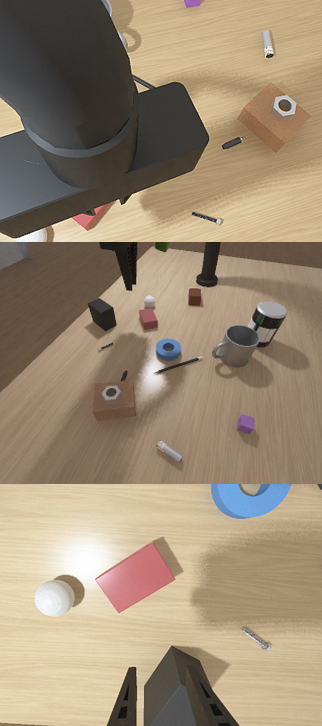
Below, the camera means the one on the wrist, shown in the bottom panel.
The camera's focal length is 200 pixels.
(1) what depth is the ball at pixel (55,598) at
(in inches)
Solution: 7.3 in
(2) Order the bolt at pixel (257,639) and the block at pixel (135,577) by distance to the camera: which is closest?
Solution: the block
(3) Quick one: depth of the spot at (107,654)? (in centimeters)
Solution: 25.6 cm
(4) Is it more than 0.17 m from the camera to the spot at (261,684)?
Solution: yep
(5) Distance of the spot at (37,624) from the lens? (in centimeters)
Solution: 23.4 cm
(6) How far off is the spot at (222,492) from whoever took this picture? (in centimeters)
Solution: 18.3 cm
